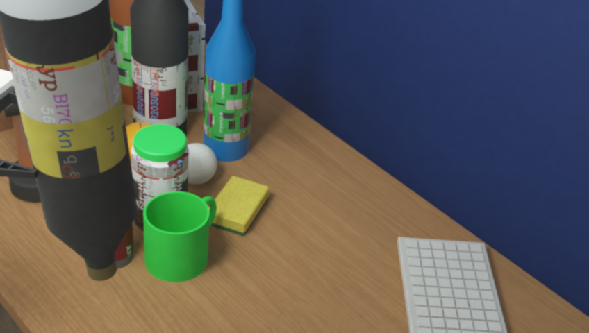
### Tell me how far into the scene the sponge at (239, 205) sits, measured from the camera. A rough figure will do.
Looks like 4 feet.

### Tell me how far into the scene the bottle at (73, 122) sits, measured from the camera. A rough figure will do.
Looks like 2 feet.

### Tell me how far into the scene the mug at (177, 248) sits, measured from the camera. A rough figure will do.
Looks like 4 feet.

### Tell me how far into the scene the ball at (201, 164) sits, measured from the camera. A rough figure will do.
Looks like 4 feet.

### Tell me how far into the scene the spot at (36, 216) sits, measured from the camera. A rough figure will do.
Looks like 4 feet.

